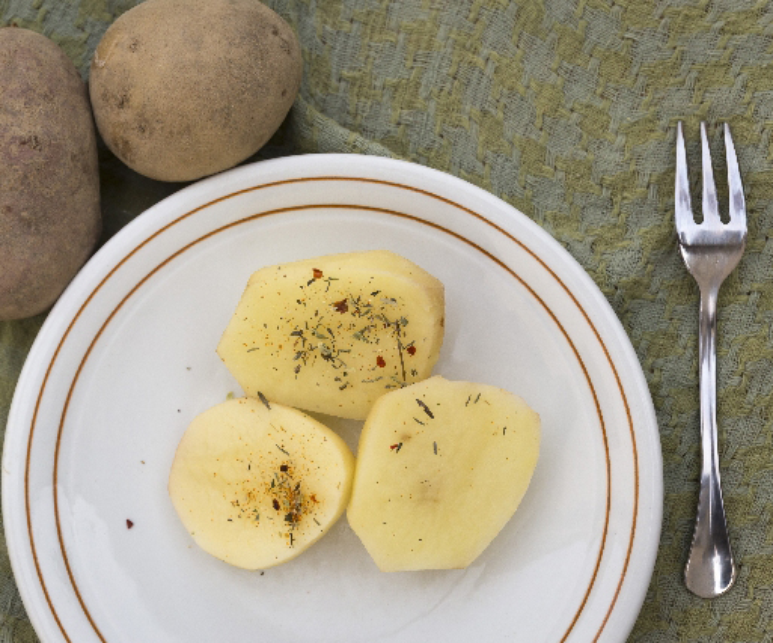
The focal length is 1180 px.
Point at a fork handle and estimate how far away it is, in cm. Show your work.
Position in the image: (711, 508)
Edges: (708, 288), (708, 595)
Span in the image = 595 - 288 = 307 px
Real span ≈ 9.4 cm
Distance = focal length · real span / span in the image = 1180 · 9.4 / 307 = 36.1 cm
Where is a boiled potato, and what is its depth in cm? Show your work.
Position in the image: (335, 332)
Edges: (217, 350), (440, 310)
Span in the image = √((440 - 217)² + (350 - 310)²) = 227 px
Real span ≈ 6.8 cm
Distance = focal length · real span / span in the image = 1180 · 6.8 / 227 = 35.3 cm
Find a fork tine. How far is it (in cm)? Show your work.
Position in the image: (683, 185)
Edges: (680, 121), (684, 229)
Span in the image = √((684 - 680)² + (229 - 121)²) = 108 px
Real span ≈ 3.3 cm
Distance = focal length · real span / span in the image = 1180 · 3.3 / 108 = 36.1 cm
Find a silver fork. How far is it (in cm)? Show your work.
Position in the image: (711, 267)
Edges: (702, 127), (711, 597)
Span in the image = √((711 - 702)² + (597 - 127)²) = 470 px
Real span ≈ 14.4 cm
Distance = focal length · real span / span in the image = 1180 · 14.4 / 470 = 36.2 cm
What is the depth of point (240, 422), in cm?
35.9
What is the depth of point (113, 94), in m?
0.346
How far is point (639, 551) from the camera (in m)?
0.347
